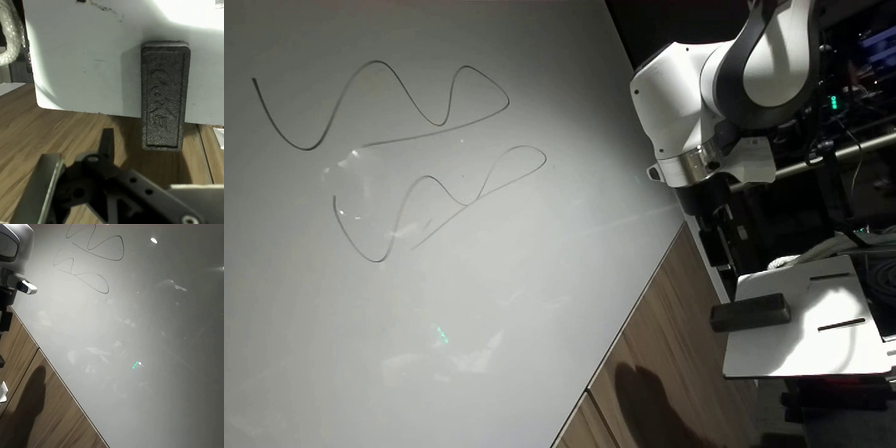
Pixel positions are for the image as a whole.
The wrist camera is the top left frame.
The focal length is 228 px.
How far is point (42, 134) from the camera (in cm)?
79.4
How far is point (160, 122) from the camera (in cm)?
25.8
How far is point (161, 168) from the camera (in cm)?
64.0
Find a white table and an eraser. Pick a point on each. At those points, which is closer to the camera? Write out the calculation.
White table: pixel (77, 75), depth ≈ 28.2 cm
Eraser: pixel (164, 100), depth ≈ 24.8 cm
Compare the depths: 24.8 < 28.2
Closer to the camera: eraser
